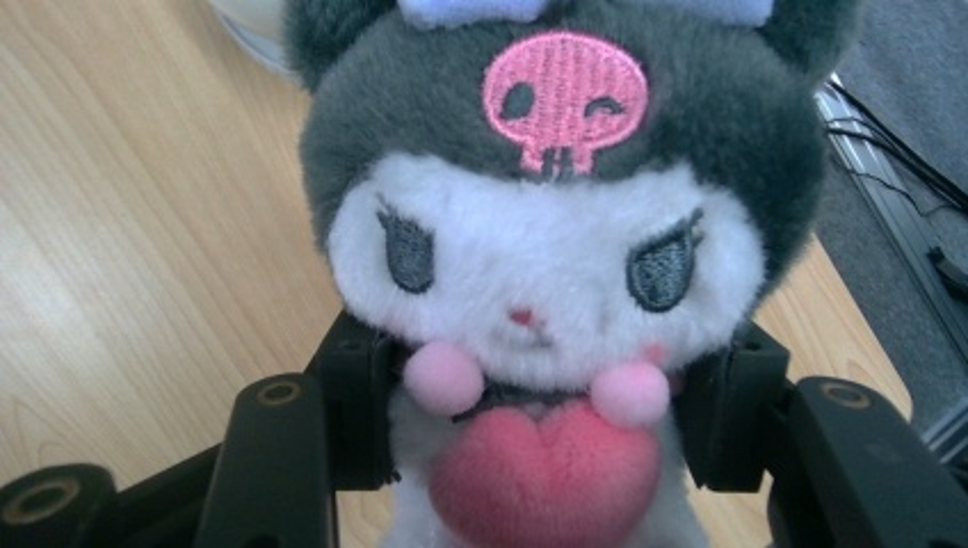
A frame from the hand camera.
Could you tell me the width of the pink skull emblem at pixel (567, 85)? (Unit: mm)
17 mm

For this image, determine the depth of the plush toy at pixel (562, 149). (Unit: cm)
6.4 cm

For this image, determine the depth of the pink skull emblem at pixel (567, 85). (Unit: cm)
6.2 cm

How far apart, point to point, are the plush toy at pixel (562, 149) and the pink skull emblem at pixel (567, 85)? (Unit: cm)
0.8 cm

